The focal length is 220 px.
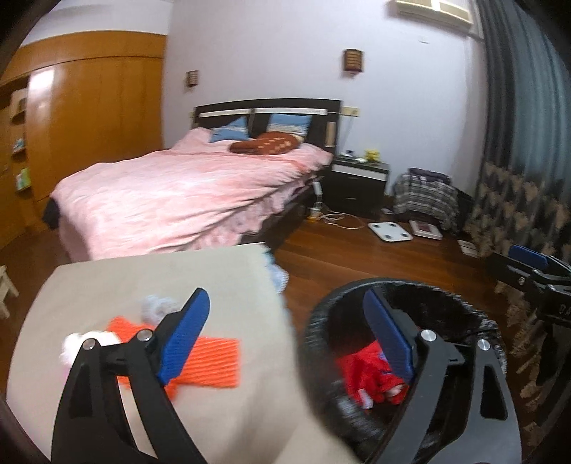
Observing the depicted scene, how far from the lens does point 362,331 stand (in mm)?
362

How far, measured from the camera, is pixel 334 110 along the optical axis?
6.170 ft

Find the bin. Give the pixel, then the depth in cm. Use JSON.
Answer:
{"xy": [321, 321], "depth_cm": 28.9}

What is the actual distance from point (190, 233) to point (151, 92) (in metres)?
3.386

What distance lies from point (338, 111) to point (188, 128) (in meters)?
2.166

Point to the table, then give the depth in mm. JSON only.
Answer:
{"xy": [143, 278], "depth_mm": 355}

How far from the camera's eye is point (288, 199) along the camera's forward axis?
1402 mm

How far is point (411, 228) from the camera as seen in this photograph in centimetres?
170.6

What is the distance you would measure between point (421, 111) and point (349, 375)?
2.202m

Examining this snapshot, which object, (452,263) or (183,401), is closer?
(183,401)

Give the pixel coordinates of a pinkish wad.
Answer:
(77, 344)

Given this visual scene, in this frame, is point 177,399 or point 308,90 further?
point 308,90

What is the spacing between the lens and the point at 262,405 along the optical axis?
18.9 cm

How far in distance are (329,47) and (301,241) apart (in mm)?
1976

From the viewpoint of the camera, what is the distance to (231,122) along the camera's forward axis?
2.325 metres

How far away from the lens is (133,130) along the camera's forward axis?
243.8 cm

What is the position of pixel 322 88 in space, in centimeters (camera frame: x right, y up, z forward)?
(35.7, 147.2, 184.7)

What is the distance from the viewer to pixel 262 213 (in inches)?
44.64

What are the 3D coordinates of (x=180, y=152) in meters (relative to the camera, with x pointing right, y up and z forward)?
(-1.044, 0.800, 1.875)

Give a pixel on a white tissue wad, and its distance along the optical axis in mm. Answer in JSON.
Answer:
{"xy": [157, 307], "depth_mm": 260}

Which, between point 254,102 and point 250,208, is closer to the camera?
point 250,208
